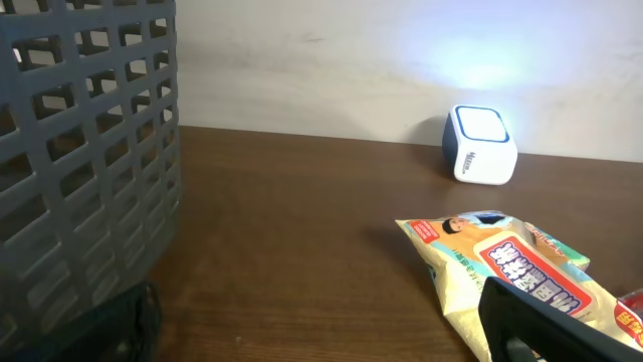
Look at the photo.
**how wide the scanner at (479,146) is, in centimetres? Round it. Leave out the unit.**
12

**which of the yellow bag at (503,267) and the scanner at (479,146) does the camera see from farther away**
scanner

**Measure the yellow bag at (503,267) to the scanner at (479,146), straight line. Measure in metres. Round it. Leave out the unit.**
0.24

